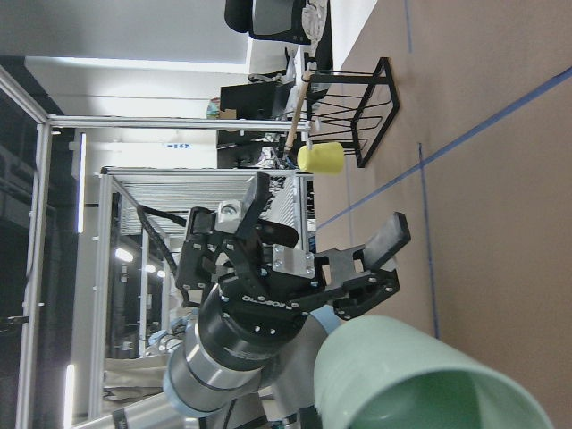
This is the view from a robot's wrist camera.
Operator: How far off is pixel 359,112 from whoever took this picture? Roughly is fine.
Robot: Pixel 359,112 sits about 98 cm away.
Operator: How far off is pixel 531,64 from whoever took this picture? Roughly is fine.
Robot: Pixel 531,64 sits about 45 cm away.
Operator: How far off is pixel 533,62 from whoever took this picture? Roughly is fine.
Robot: Pixel 533,62 sits about 45 cm away.
